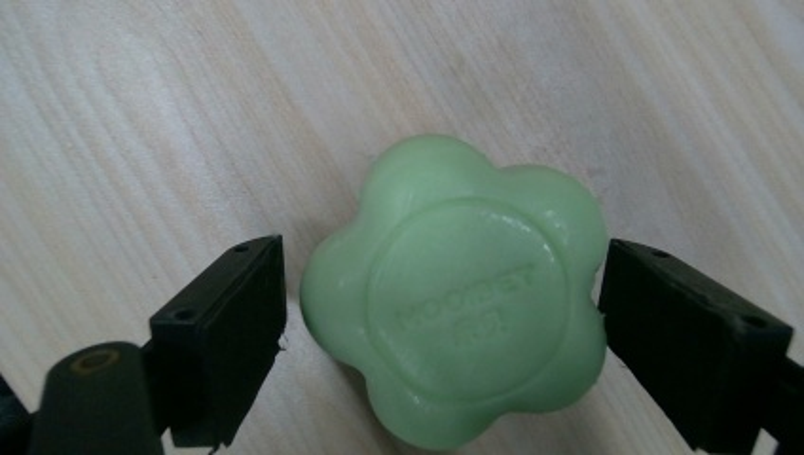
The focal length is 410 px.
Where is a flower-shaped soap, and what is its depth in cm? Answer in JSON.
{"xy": [448, 306], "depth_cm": 7.7}
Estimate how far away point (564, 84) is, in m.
0.110
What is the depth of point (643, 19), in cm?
10.9
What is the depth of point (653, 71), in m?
0.110
